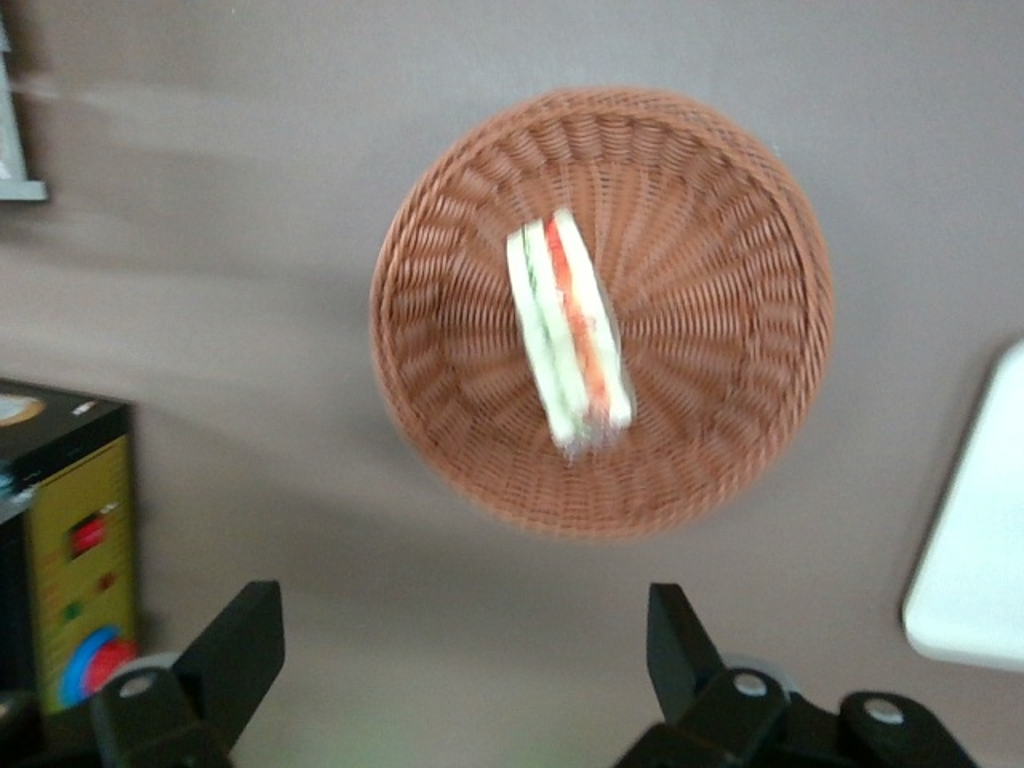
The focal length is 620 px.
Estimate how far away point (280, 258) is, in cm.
45.2
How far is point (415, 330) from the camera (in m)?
0.43
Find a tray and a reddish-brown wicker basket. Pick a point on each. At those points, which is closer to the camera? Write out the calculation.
Tray: at (976, 562), depth ≈ 48.8 cm
Reddish-brown wicker basket: at (720, 242), depth ≈ 41.5 cm
Compare the depths: 41.5 < 48.8
Closer to the camera: reddish-brown wicker basket
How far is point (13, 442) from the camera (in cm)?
40.3
